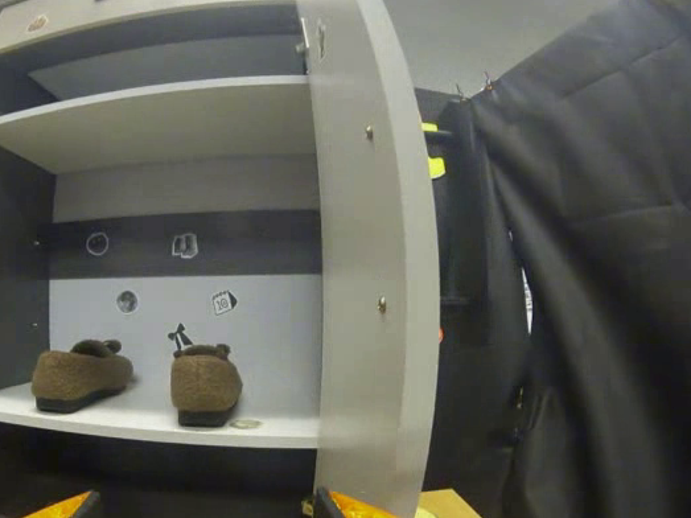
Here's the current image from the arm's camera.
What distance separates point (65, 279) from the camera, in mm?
about 622 millimetres
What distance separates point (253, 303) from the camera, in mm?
about 666 millimetres
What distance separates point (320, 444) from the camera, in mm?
about 370 millimetres
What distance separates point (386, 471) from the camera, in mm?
about 168 millimetres
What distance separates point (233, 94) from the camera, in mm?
about 490 millimetres
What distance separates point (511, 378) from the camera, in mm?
about 1063 millimetres
